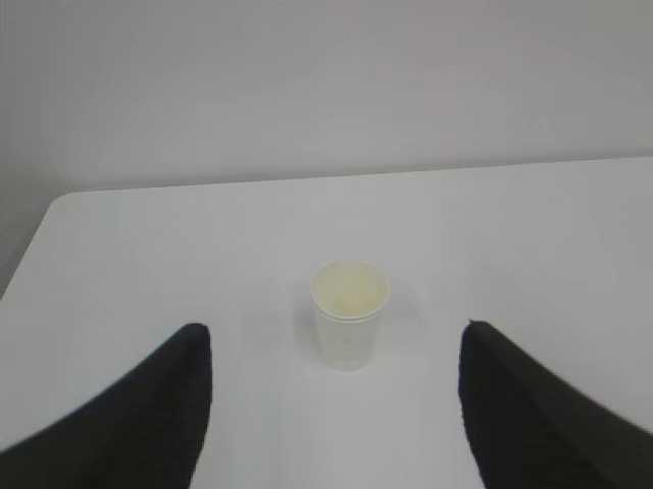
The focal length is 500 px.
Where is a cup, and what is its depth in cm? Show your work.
Position in the image: (350, 290)
Opposite edges: (350, 261), (350, 371)
Apparent size = 371 - 261 = 110 px
Real size: about 10.4 cm
Distance = focal length * real size / apparent size = 500 * 10.4 / 110 = 47.3 cm
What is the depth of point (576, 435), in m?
0.073
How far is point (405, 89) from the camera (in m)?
0.672
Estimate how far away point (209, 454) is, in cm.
41.6
